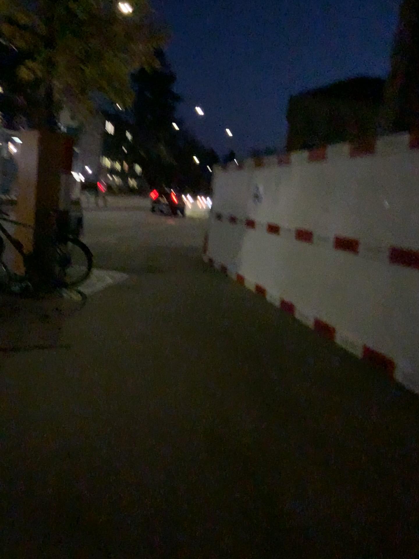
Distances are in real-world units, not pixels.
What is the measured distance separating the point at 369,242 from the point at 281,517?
10.1 feet

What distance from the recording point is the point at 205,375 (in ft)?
12.1

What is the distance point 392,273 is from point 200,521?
2944mm

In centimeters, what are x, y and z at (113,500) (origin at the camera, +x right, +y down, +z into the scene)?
(-43, 101, 208)

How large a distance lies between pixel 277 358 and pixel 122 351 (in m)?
1.43

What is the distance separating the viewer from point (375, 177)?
4.46 metres

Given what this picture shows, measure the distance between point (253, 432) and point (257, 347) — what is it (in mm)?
1767

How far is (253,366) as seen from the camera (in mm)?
4031

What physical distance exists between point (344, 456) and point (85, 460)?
1459mm

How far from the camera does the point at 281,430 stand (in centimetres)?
294

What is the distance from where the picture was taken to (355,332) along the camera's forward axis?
4676 mm

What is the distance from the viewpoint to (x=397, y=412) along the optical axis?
3404mm

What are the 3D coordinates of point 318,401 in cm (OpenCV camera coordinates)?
(81, 95, 344)

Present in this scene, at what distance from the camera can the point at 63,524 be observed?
189 centimetres

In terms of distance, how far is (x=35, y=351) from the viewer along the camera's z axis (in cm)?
378

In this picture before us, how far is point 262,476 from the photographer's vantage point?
2408mm

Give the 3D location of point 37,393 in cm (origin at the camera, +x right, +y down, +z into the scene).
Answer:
(-113, 78, 305)

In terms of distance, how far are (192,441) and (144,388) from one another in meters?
0.76
